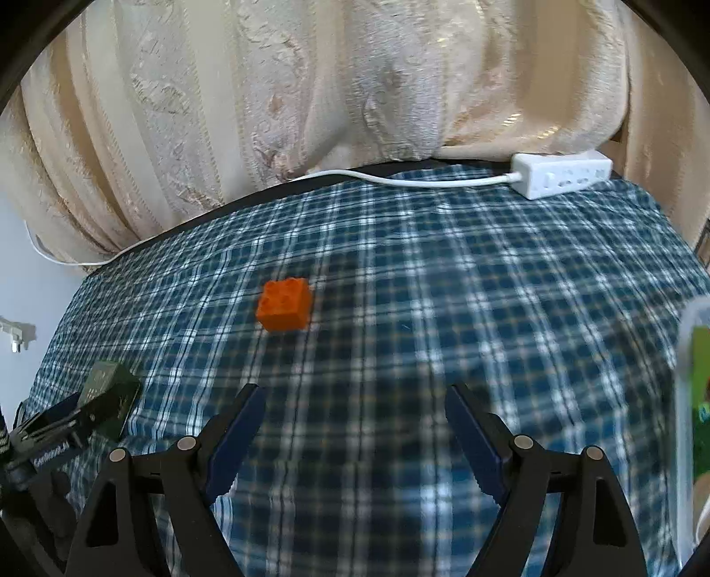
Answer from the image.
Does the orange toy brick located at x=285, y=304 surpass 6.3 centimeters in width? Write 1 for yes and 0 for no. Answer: 0
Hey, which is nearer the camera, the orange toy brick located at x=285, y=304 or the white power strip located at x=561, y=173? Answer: The orange toy brick is closer.
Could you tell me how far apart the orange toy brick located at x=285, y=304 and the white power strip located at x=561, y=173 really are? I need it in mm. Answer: Roughly 313 millimeters in a straight line.
